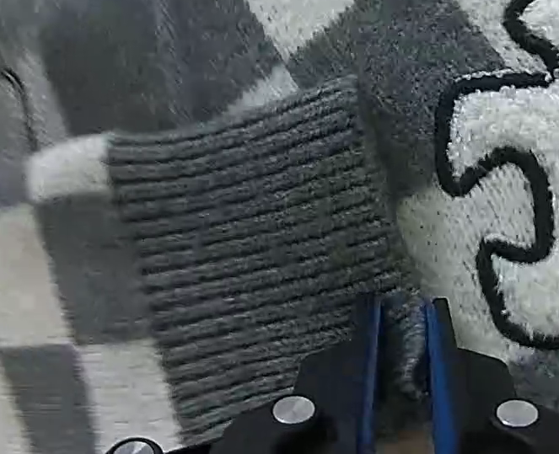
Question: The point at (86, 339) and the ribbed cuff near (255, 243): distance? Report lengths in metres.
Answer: 0.057 metres

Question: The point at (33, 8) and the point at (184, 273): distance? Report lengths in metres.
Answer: 0.130 metres

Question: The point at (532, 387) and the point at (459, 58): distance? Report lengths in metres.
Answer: 0.079 metres

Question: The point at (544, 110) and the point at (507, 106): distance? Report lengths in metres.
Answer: 0.009 metres

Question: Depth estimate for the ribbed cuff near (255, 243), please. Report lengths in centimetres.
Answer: 11.3 centimetres

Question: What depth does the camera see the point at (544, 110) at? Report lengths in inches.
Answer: 4.0 inches

